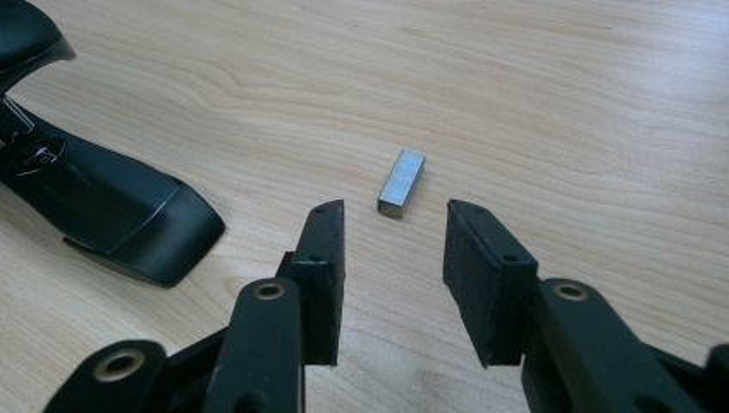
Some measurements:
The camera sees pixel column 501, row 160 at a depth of 0.199 m.
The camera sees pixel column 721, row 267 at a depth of 0.158 m.
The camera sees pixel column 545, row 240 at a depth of 0.169 m.
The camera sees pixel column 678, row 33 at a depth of 0.267 m.
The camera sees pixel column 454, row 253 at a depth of 0.094 m.
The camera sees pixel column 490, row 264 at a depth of 0.073 m.
